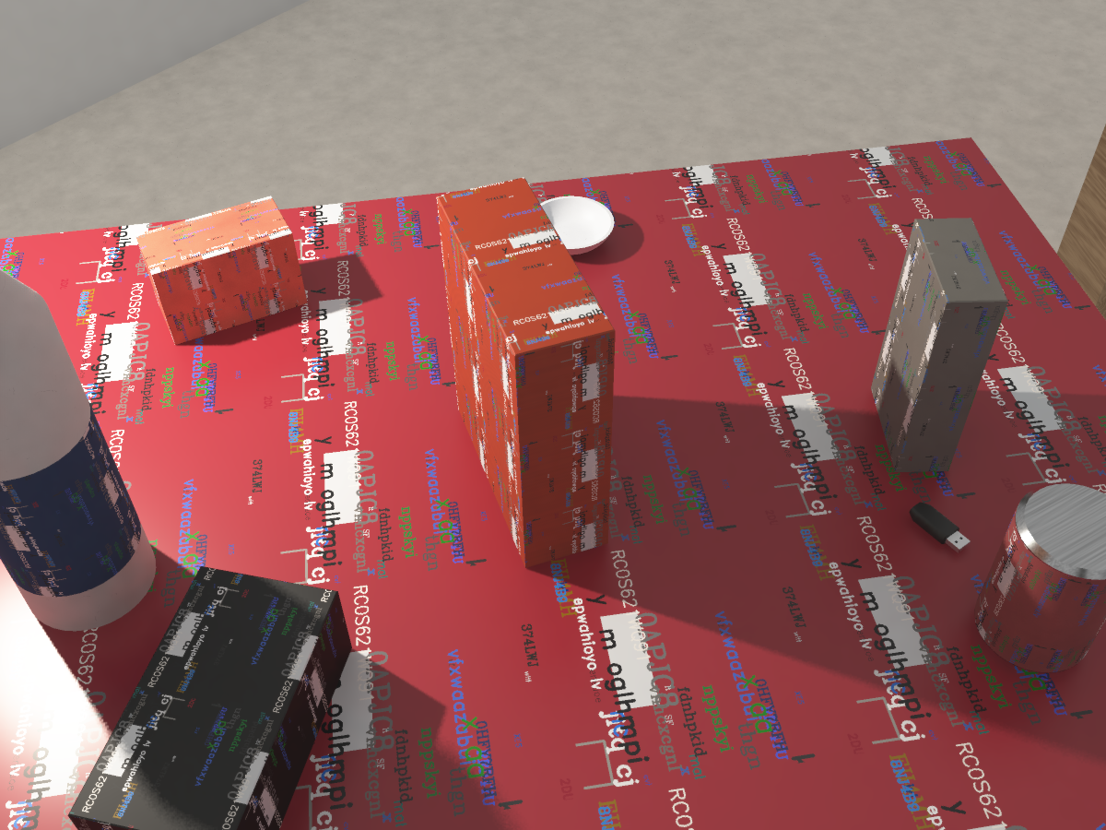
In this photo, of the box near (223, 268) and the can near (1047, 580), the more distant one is the box.
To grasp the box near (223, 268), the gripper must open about 11.7 centimetres.
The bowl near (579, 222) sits 108.7 centimetres from the camera.
